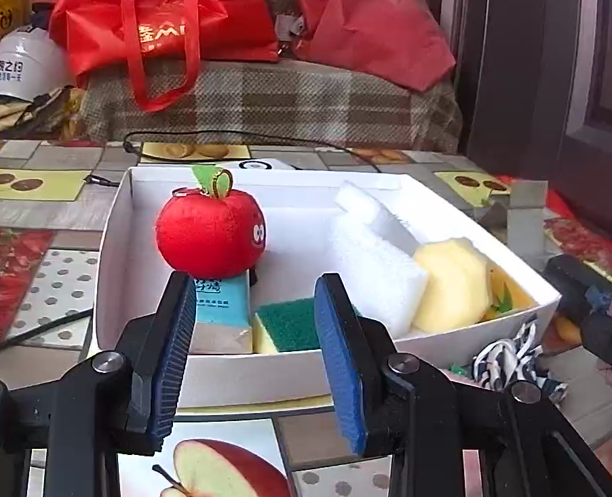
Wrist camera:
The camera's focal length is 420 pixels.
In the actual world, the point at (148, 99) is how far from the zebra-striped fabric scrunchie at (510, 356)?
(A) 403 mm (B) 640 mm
B
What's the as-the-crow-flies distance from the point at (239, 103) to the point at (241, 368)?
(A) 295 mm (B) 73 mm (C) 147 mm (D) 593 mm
D
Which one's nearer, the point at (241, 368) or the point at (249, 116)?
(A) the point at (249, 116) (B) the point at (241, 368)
B
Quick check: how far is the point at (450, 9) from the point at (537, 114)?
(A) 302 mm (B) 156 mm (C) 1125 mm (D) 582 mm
A
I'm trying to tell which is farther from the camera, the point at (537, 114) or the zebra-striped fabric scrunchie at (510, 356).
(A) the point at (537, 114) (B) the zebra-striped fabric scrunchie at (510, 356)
A
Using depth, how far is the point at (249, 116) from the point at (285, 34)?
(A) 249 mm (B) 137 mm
A
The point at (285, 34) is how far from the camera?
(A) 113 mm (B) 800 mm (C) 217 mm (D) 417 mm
B
